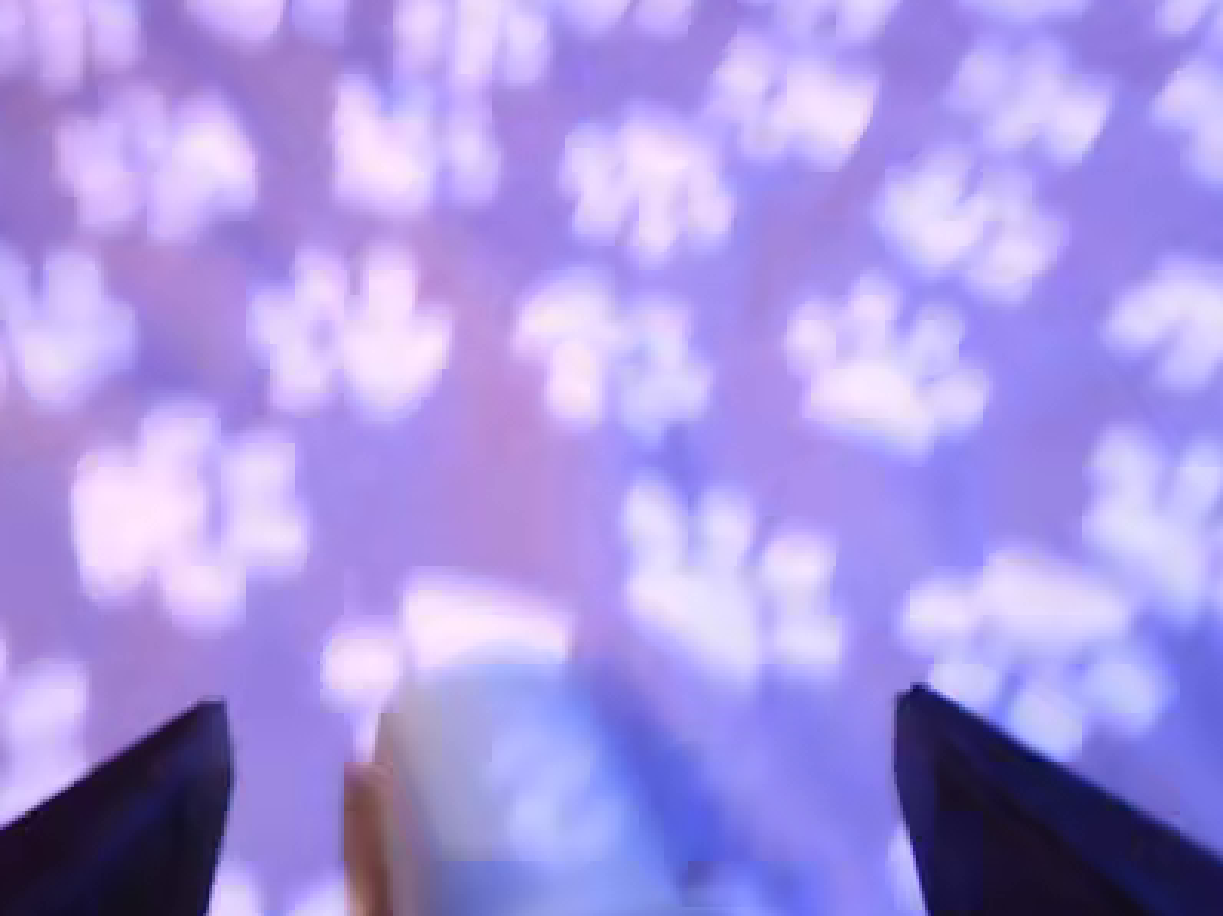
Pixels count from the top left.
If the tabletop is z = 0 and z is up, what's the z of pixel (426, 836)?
2.1 cm
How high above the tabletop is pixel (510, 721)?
1.9 cm
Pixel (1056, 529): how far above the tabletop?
0.0 cm
